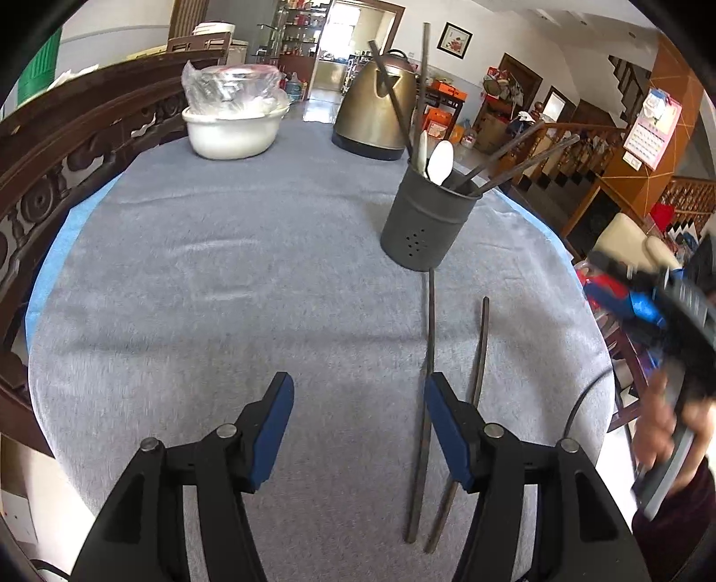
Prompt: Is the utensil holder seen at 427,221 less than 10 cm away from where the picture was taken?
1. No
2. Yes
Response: 1

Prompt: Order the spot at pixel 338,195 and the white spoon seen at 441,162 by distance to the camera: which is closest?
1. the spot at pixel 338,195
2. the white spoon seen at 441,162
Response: 2

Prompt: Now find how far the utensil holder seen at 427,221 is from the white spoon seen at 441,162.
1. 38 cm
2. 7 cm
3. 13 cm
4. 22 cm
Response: 2

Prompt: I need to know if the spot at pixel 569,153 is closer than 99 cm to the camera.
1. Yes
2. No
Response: 2

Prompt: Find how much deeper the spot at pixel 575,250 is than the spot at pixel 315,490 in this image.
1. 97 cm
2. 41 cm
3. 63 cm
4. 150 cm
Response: 4

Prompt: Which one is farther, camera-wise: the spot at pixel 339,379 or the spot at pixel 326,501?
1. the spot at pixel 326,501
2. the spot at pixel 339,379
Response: 2

